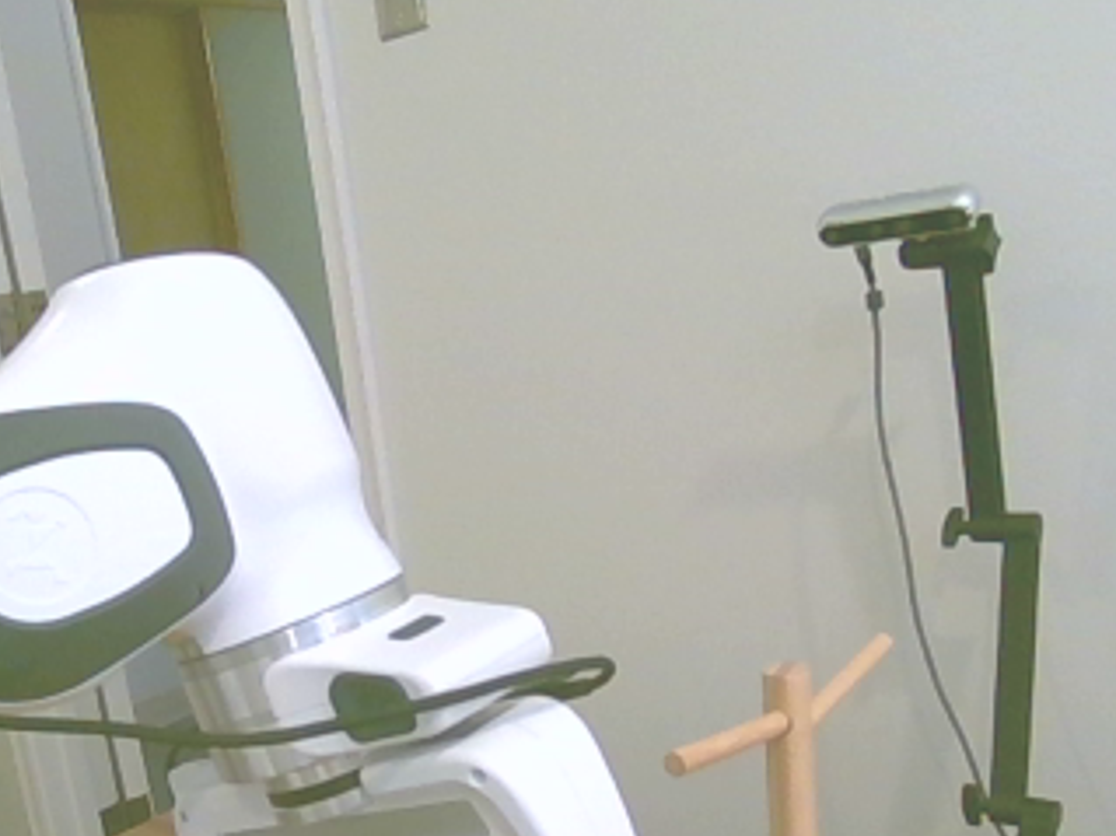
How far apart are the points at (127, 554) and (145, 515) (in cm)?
1.3
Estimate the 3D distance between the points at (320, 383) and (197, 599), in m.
0.090
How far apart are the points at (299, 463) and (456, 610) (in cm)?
7.2
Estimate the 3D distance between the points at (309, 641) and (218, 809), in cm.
10.9
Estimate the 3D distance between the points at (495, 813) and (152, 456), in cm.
15.3
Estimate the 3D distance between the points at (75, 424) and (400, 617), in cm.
12.4
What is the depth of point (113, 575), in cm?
40.4
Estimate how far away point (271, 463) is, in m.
0.447
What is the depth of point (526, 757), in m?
0.423
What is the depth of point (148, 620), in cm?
41.8
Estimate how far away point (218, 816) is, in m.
0.527
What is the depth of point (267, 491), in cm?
44.7
